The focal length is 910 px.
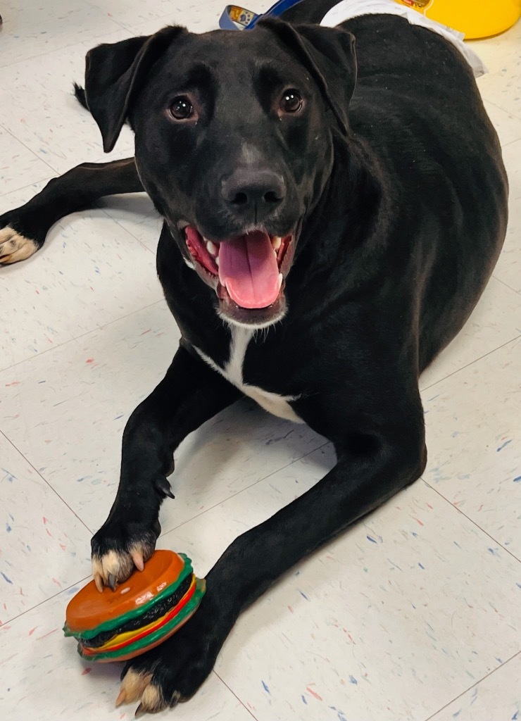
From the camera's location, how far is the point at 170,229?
1.72m

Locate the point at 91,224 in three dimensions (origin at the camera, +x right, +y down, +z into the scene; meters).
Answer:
(-0.49, -0.39, 2.61)

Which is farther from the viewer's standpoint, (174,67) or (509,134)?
(509,134)

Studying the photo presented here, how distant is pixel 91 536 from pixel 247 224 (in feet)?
2.42

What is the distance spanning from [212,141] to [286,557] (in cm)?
74

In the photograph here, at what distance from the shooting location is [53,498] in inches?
74.4

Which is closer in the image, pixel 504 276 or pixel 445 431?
pixel 445 431

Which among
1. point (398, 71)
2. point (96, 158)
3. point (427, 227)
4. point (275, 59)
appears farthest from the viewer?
point (96, 158)

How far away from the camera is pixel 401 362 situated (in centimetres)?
178

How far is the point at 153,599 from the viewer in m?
1.50

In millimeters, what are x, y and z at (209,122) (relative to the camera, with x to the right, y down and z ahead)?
(-84, -391, 1495)

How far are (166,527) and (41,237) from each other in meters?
1.07

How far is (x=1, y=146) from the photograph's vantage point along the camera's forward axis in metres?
2.91

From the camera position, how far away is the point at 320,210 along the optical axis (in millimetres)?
1632

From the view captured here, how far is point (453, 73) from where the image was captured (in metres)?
2.25

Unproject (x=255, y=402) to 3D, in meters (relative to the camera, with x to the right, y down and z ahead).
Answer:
(-0.01, 0.10, 2.09)

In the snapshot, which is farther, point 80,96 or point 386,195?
point 80,96

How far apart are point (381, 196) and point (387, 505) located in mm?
622

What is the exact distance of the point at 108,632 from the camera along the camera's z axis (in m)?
1.49

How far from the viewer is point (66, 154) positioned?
9.43 feet

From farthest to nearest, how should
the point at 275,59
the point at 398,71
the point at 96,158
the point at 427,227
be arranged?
the point at 96,158
the point at 398,71
the point at 427,227
the point at 275,59

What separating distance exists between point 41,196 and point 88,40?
110 cm

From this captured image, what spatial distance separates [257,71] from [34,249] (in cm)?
119
